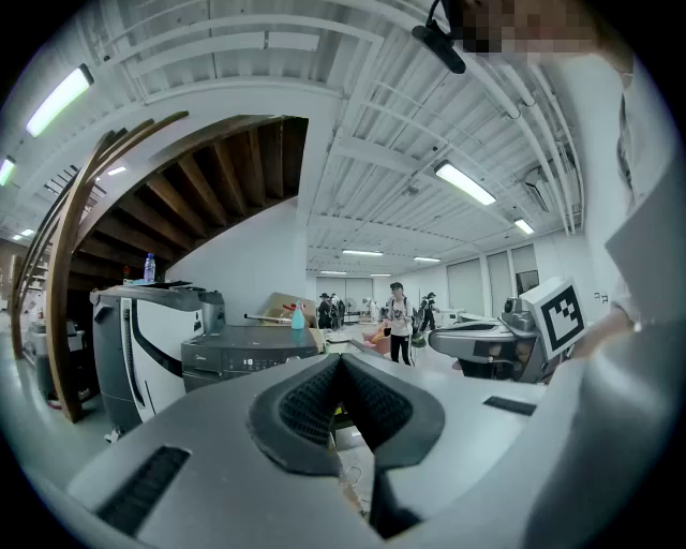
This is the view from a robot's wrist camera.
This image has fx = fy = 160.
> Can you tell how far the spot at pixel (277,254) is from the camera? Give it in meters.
2.14
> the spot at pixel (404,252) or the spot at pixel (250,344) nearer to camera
spot at pixel (250,344)
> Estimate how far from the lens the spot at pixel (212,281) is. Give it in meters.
1.70
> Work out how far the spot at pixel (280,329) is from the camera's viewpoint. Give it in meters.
0.98
